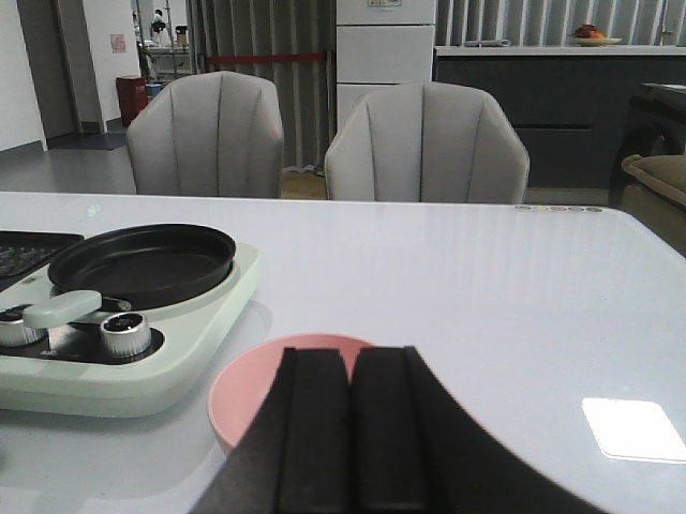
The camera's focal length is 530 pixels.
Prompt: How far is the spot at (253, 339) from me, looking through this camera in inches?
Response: 20.0 inches

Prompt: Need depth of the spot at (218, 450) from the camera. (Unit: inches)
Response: 14.8 inches

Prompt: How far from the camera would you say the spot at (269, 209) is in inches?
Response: 34.7 inches

